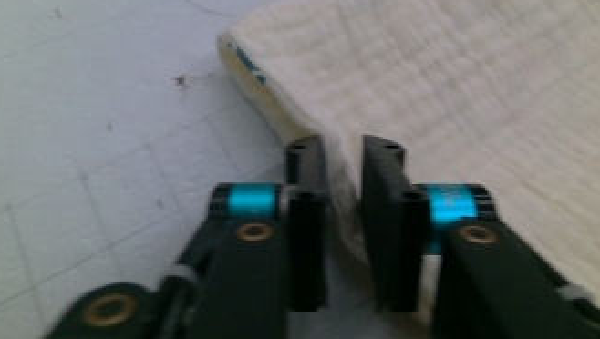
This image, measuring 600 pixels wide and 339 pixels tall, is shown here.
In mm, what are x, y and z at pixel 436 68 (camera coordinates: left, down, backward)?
(-48, -35, -136)

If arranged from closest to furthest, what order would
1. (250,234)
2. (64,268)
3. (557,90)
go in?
(250,234) < (64,268) < (557,90)

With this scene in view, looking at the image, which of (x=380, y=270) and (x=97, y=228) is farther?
(x=97, y=228)

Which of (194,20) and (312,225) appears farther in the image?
(194,20)

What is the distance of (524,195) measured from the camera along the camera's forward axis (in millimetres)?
121

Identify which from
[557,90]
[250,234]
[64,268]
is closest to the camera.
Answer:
[250,234]

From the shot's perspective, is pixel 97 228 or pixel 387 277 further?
pixel 97 228

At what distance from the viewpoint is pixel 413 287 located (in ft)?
0.258

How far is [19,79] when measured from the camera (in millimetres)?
129

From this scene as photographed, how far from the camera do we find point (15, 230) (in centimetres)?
10.7

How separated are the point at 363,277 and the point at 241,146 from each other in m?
0.053

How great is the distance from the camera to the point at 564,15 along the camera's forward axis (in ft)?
0.505

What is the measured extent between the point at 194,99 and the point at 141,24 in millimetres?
41

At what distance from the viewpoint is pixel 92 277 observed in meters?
0.103

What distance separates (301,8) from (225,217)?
0.078 metres

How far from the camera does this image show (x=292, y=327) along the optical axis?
0.331 ft

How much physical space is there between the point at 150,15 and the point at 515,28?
0.453 ft

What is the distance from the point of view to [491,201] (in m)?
0.077

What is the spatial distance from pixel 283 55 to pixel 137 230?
64 millimetres

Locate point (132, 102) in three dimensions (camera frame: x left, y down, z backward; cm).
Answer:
(5.5, -2.2, -12.8)

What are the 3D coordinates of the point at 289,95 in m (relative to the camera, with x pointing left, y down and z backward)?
(0.003, -0.019, -0.101)

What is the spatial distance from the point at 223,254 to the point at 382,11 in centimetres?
10.7

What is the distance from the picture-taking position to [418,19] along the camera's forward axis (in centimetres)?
13.8
